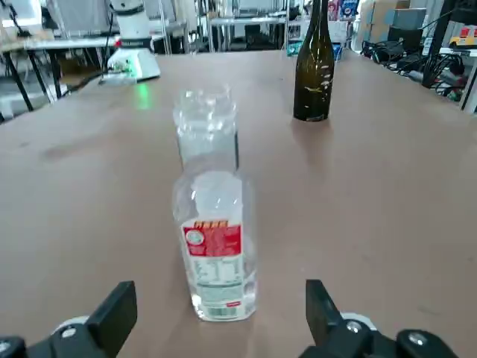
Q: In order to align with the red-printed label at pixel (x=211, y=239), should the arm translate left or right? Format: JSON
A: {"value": "left"}
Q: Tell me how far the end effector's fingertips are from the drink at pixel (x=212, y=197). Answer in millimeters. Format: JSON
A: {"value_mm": 59}
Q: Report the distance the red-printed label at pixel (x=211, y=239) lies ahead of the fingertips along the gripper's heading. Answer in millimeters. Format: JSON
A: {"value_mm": 52}
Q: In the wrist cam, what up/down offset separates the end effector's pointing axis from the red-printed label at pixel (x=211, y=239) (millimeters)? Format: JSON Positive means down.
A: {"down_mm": -7}
